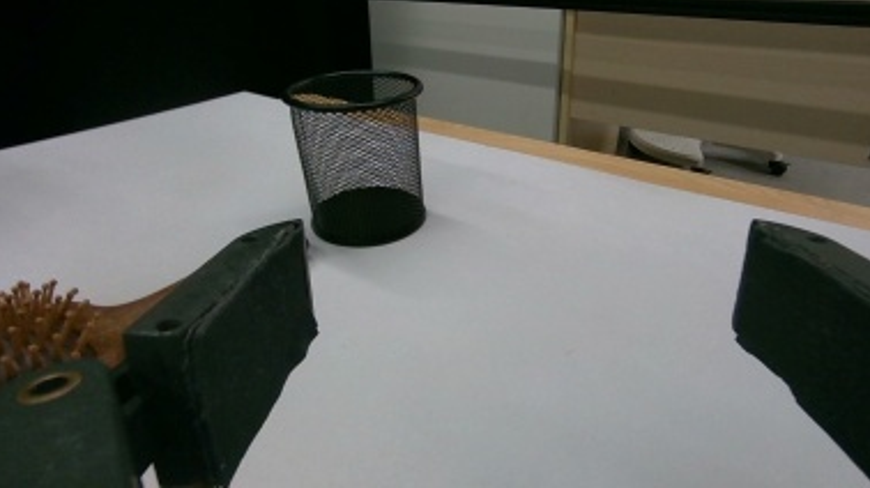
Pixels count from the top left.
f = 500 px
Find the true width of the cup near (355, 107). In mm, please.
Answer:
79
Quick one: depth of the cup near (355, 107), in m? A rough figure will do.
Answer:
0.29
